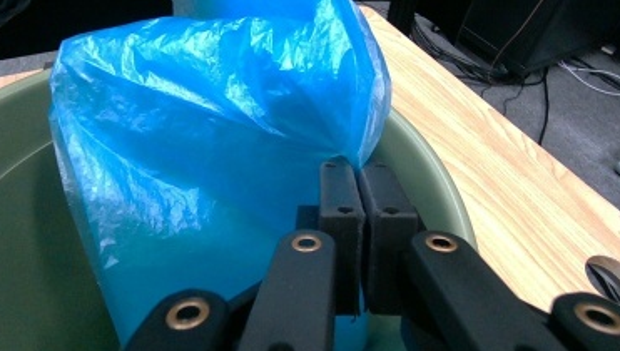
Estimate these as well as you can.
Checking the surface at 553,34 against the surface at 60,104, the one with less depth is the surface at 60,104.
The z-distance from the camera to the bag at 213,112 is 11.4 centimeters.
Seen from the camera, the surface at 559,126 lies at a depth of 141.3 centimeters.
